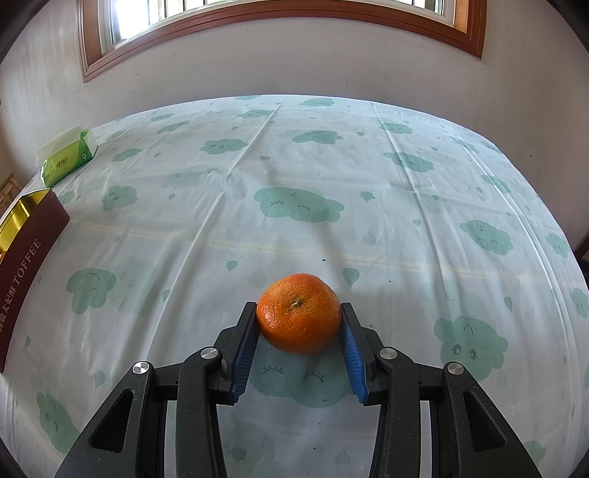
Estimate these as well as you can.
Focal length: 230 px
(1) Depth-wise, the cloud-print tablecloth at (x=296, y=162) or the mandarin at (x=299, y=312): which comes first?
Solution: The mandarin.
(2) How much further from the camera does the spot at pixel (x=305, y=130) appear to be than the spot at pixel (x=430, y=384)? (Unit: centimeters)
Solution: 24.0 centimeters.
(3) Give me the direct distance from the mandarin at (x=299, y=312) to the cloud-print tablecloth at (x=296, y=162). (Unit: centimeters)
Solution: 17.9 centimeters.
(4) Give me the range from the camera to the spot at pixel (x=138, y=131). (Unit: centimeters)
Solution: 37.2 centimeters.
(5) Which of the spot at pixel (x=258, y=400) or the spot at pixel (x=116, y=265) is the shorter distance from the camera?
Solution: The spot at pixel (x=258, y=400).
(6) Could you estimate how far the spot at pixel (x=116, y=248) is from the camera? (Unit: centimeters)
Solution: 16.1 centimeters.
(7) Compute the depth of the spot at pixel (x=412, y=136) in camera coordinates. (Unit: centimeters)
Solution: 30.9 centimeters.
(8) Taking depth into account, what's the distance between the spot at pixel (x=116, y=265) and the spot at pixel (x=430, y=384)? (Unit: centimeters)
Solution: 21.4 centimeters.
